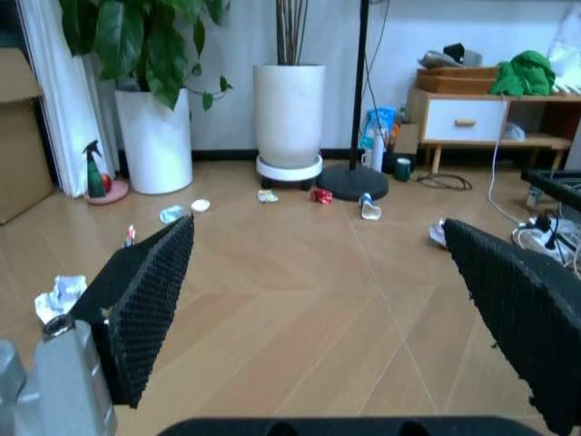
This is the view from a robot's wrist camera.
distance from camera to the point at (16,158) (feet): 4.6
the point at (312,273) distance to camera (feet): 3.6
3D dist the point at (389,323) to the point at (322,137) (feet): 4.6
dist the point at (152,86) to the point at (295,243) (feet): 2.9
spatial distance the point at (16,158) to the point at (312,273) (feet): 4.8
